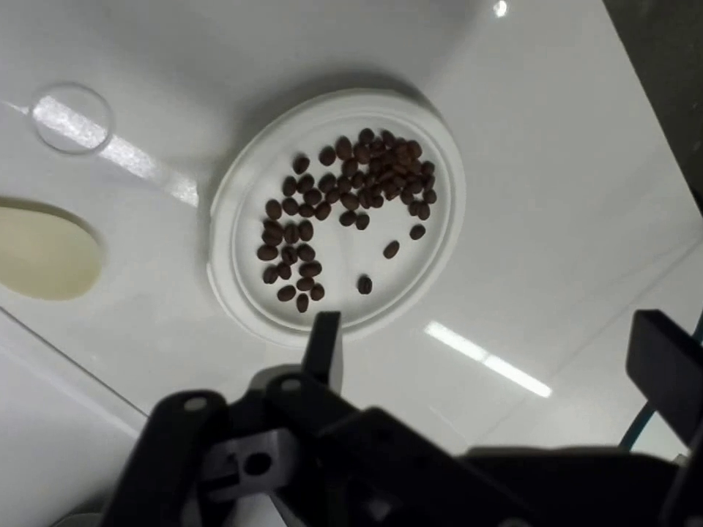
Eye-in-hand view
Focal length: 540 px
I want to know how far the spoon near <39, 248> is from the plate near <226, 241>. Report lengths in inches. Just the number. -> 3.0
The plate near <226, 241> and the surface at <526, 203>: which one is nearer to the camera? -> plate near <226, 241>
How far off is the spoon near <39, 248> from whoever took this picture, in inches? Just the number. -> 9.1
